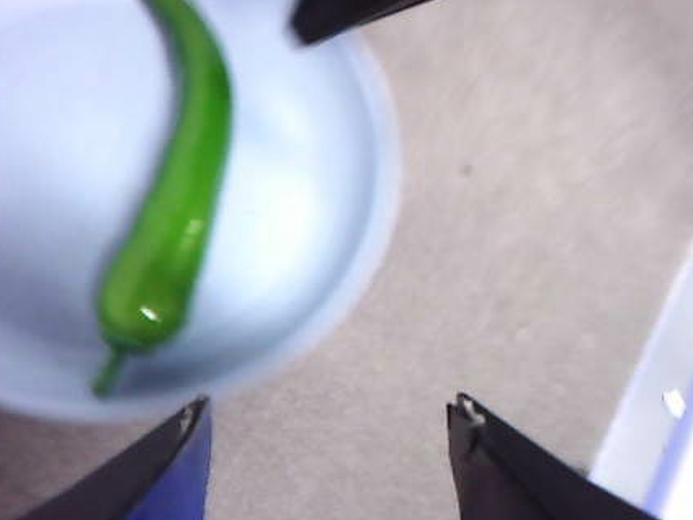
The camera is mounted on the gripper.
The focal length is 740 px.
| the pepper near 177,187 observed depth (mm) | 260 |
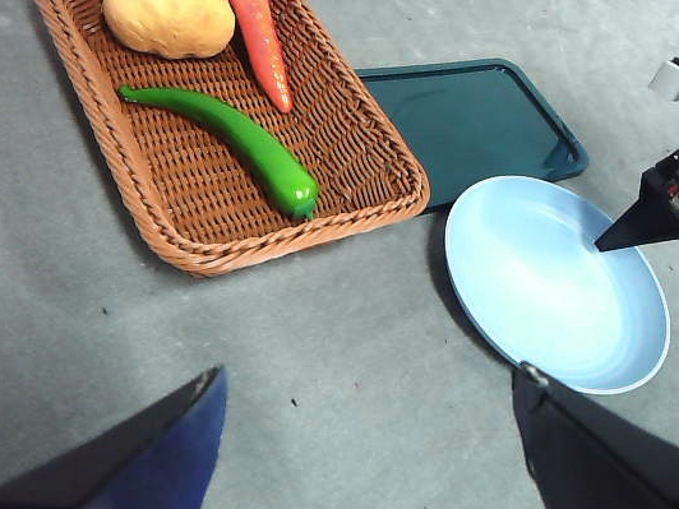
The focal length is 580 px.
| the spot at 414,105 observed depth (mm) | 538 |
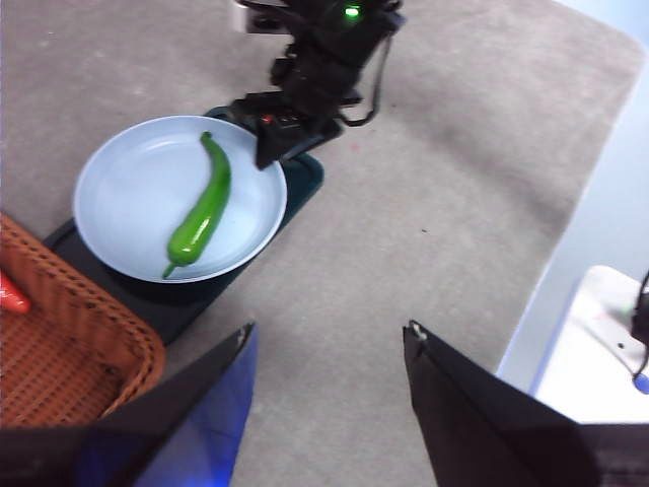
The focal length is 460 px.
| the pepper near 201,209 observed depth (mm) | 452 |
